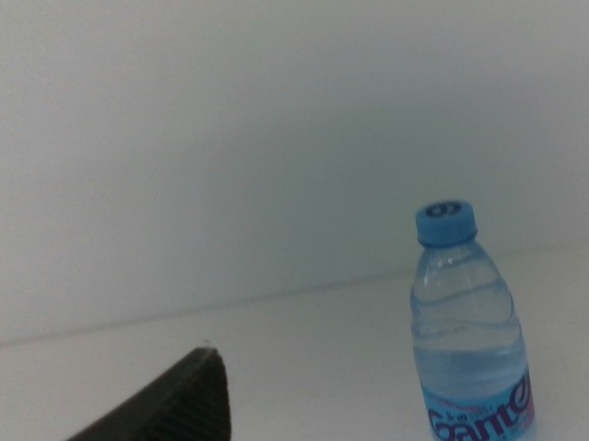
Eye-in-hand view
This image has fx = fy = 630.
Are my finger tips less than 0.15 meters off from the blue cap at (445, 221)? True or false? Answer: false
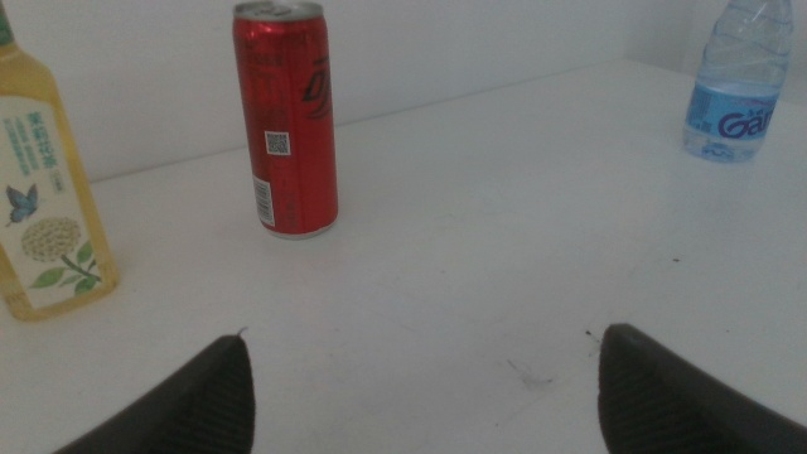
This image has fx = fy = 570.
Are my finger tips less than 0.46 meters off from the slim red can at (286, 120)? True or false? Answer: true
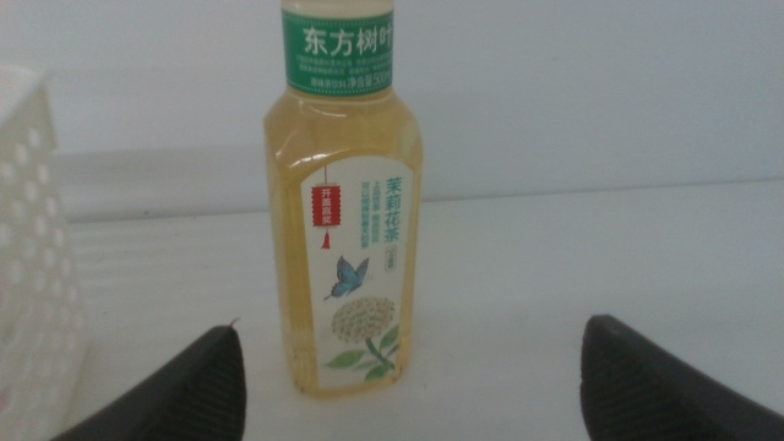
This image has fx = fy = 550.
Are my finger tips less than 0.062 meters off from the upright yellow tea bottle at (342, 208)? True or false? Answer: false
